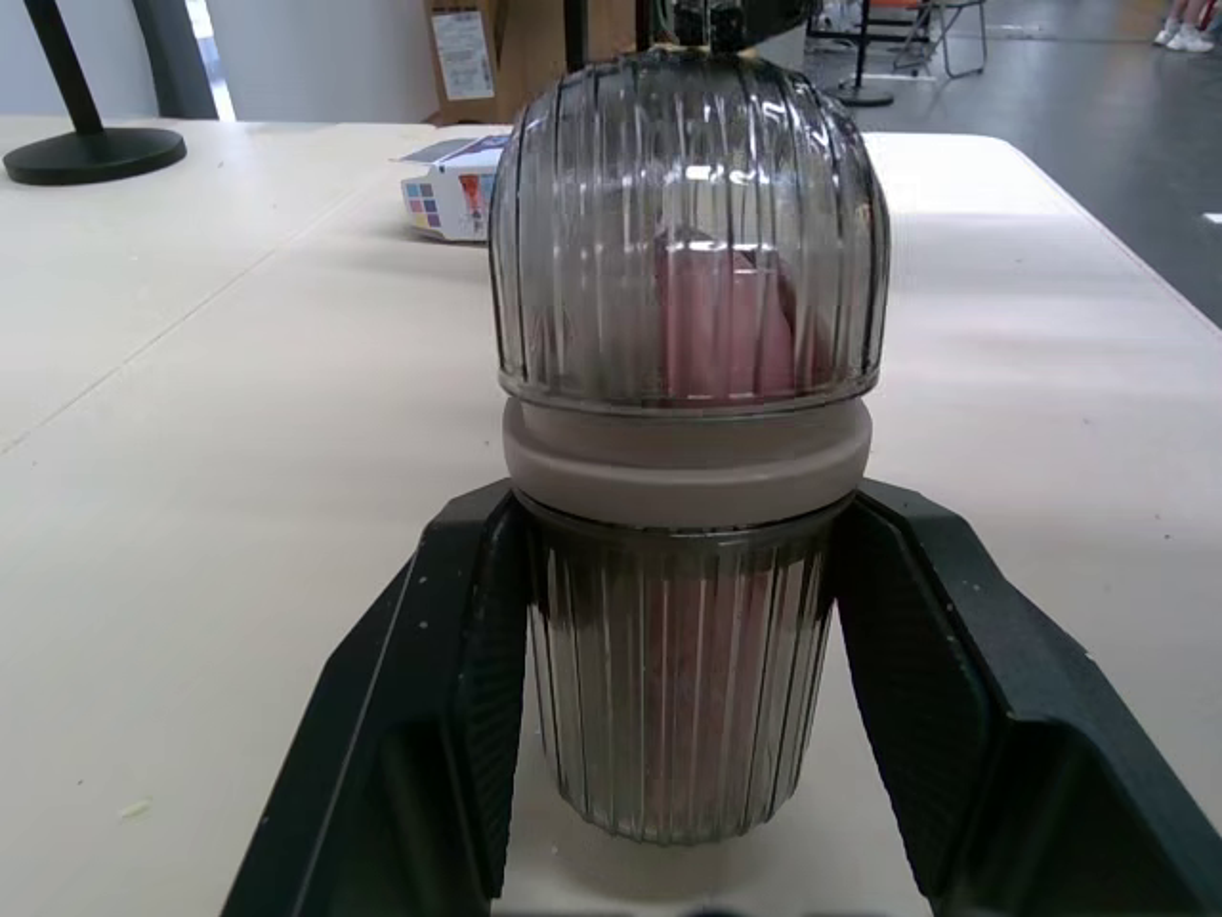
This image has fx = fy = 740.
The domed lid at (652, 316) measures 4 centimetres across.
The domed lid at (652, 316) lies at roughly 7 centimetres from the camera.
